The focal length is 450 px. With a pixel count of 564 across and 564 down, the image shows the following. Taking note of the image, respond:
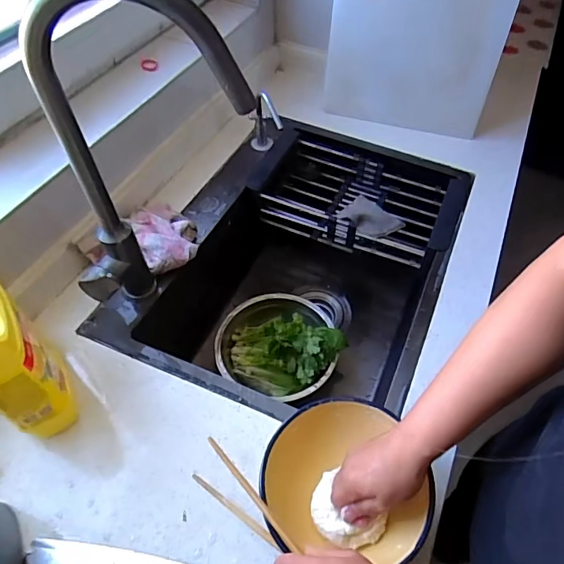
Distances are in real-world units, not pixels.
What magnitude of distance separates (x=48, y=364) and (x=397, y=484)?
0.39m

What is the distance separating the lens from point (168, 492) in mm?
504

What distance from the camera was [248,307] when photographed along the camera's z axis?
0.82 m

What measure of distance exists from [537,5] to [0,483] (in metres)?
1.50

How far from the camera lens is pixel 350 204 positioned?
890mm

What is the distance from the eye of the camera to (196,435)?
53.9 cm

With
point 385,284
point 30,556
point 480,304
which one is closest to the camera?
point 30,556

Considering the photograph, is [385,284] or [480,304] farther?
[385,284]

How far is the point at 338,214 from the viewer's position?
88.0cm

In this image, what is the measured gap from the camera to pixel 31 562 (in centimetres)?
46.9

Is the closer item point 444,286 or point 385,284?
point 444,286

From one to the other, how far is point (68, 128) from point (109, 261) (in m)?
0.18

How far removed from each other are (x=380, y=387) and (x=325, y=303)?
0.684 feet

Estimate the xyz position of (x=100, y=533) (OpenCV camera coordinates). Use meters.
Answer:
(-0.185, 0.261, 0.481)

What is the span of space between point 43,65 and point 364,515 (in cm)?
50.1

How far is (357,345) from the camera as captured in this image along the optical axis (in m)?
0.88

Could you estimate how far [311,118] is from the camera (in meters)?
0.91

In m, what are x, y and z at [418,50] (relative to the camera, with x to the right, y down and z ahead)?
(0.281, -0.469, 0.897)

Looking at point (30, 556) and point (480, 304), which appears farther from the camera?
point (480, 304)

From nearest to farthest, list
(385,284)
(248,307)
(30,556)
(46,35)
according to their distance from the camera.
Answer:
(46,35) → (30,556) → (248,307) → (385,284)

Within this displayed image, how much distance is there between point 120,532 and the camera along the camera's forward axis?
1.579ft

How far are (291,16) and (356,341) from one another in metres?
0.76

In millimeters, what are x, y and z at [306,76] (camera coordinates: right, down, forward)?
(58, -442, 976)
